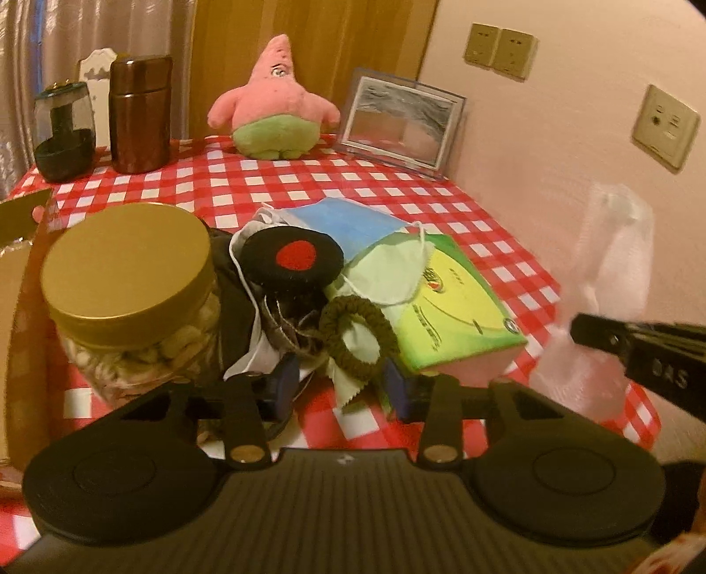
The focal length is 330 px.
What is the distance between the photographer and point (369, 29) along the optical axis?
0.545m

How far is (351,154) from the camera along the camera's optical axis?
60.3 centimetres

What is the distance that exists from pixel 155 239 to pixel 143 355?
0.056m

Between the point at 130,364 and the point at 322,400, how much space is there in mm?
148

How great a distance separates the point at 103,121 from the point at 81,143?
60.6 centimetres

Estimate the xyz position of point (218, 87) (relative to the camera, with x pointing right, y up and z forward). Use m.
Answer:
(-0.246, 0.378, 0.533)

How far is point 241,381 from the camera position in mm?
97

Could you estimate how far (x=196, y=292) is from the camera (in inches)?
5.38

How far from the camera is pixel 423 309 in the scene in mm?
207

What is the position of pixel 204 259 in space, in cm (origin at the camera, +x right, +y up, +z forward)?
(-6.4, 0.9, 14.0)

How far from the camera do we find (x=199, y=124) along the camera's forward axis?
22.47 inches

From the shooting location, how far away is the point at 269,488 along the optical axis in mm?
50

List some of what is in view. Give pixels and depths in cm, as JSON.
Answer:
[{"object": "gold-lidded jar", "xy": [128, 283], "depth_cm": 11.9}, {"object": "blue face mask", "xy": [342, 223], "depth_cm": 28.4}, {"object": "white mask", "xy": [388, 276], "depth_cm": 22.8}, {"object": "green tissue pack", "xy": [459, 305], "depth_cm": 21.5}, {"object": "brown canister", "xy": [140, 113], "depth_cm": 39.0}, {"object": "dark green scrunchie", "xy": [355, 338], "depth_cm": 20.3}]

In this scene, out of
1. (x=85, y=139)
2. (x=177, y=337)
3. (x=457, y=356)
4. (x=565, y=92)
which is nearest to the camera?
(x=177, y=337)

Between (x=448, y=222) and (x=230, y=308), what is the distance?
397 mm

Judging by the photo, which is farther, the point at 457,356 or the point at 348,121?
the point at 348,121

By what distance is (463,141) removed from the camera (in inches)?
22.80
